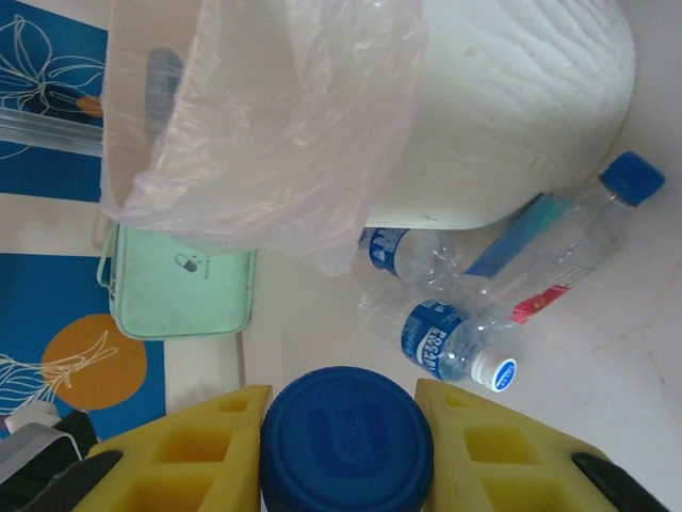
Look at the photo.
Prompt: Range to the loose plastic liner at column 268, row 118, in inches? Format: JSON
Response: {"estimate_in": 5.6}

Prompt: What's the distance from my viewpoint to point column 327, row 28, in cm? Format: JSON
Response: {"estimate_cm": 12.8}

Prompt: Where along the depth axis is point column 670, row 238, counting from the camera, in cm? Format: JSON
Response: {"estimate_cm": 26.9}

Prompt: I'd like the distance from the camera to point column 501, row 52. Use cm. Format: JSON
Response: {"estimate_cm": 19.3}

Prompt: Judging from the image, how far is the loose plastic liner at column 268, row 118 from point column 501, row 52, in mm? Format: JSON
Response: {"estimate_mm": 122}

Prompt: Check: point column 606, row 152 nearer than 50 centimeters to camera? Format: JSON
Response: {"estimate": true}

